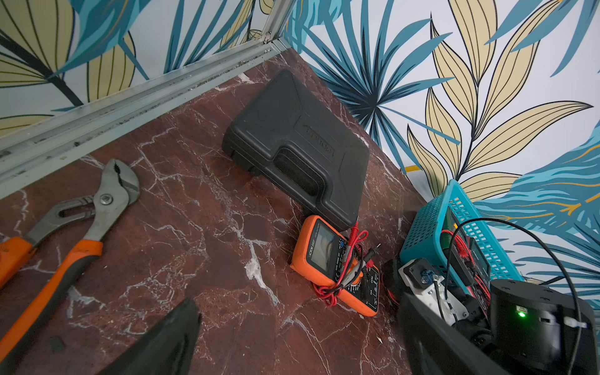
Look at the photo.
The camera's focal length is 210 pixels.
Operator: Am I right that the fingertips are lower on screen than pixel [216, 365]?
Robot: No.
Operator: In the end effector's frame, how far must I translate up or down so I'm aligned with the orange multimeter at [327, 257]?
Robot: 13.2 cm down.
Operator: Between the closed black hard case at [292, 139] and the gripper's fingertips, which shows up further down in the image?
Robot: The gripper's fingertips.
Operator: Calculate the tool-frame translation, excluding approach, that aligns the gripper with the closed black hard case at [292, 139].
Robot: 1.0 cm left, 0.4 cm up.
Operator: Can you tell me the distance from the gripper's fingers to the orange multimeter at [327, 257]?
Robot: About 21.4 cm.
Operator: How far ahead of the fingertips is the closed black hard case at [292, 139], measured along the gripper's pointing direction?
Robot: About 25.1 cm.
